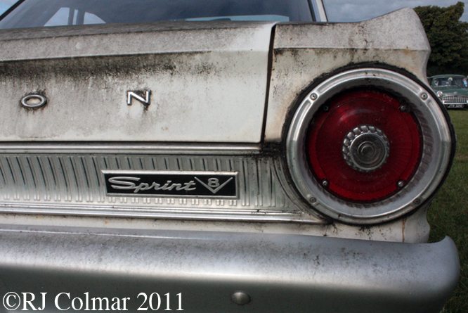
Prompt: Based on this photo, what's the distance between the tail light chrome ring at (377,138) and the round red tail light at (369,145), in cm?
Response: Approx. 1.2 centimeters

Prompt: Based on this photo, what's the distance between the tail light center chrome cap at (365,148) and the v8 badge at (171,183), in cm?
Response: Approx. 23.0 centimeters

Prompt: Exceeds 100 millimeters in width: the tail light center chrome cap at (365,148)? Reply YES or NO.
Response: NO

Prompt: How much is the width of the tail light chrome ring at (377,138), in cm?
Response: Approx. 18.5 centimeters

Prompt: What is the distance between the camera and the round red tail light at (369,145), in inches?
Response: Approx. 22.1 inches

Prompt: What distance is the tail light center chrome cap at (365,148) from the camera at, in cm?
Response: Approx. 56.1 centimeters

